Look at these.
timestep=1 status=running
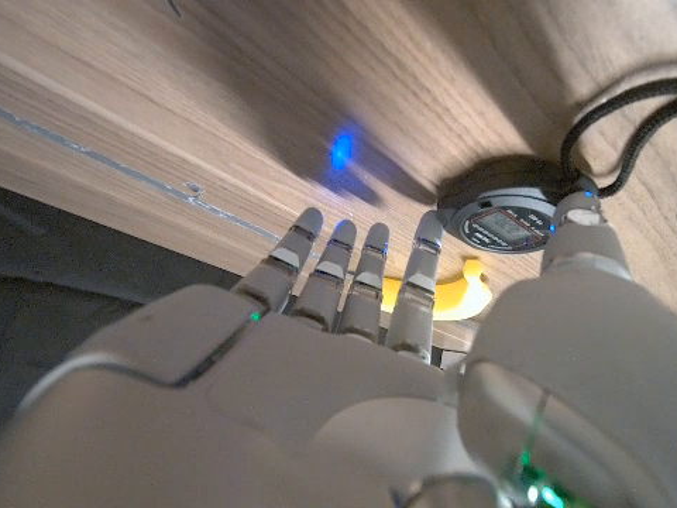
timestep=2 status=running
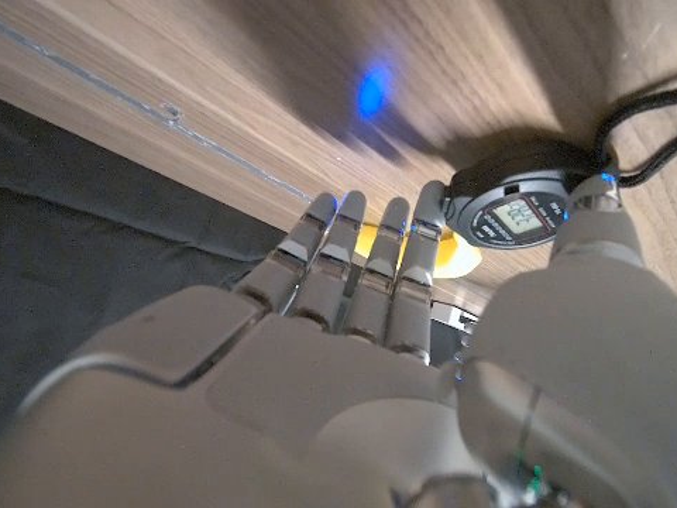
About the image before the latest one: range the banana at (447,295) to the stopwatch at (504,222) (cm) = 16.9
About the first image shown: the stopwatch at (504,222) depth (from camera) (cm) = 13.4
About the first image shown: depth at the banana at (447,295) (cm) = 29.2
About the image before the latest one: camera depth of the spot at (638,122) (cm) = 10.0
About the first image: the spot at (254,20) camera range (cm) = 11.8
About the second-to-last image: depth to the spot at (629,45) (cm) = 8.2
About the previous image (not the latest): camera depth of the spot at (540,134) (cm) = 11.8
